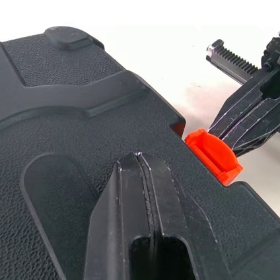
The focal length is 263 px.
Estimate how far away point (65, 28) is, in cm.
16.5
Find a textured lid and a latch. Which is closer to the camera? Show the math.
Textured lid: pixel (3, 187), depth ≈ 9.8 cm
Latch: pixel (212, 155), depth ≈ 12.0 cm
Compare the depths: 9.8 < 12.0
Closer: textured lid
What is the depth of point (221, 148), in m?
0.120
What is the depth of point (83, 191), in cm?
9.9
